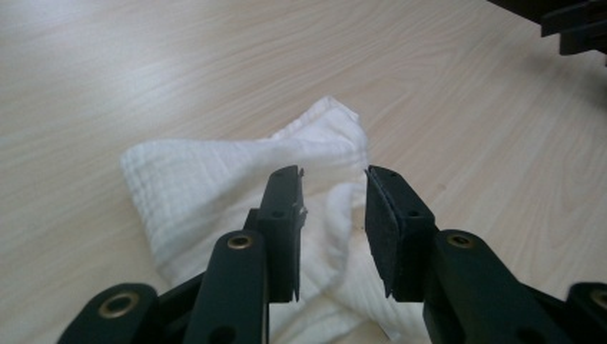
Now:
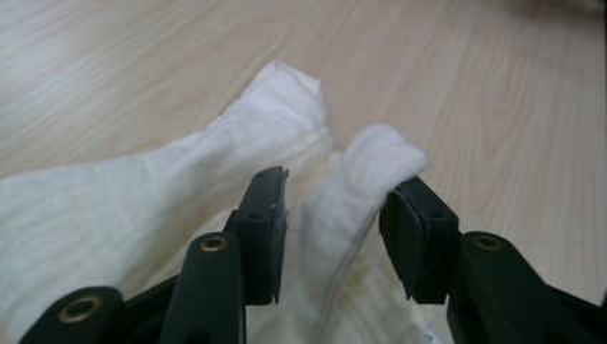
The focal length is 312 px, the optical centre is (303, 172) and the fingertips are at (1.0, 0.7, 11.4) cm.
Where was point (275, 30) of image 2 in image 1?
[405, 87]
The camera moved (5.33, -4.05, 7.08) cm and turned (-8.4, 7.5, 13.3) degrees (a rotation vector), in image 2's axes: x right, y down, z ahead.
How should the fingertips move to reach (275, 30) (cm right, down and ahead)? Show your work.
In image 1: (405, 87)
Lens distortion: small
Without the rotation = (405, 87) rotated by (8.4, -7.5, -13.3) degrees = (338, 22)
Disparity in x = 338 - 275 = 63 px
Pixels from centre = 338 - 303 = 35 px
Depth = (focal length · move right - pixels from centre · move ahead) / disparity = (312 · 5.33 - 35 · 7.08) / 63 = (1662.96 - 247.8) / 63 = 1415.16 / 63 = 22.5 cm
Right of the camera = (x - centre x) · depth / focal length = (275 - 303) · 22.5 / 312 = -2.0 cm
Down from the camera = (y - centre y) · depth / focal length = (30 - 172) · 22.5 / 312 = -10.2 cm
From the fingertips = (right, down, depth) - fingertips = (-2.0, -10.2, 22.5) - (1.0, 0.7, 11.4) = (-3.0, -10.9, 11.1) cm
Between the fingers? no
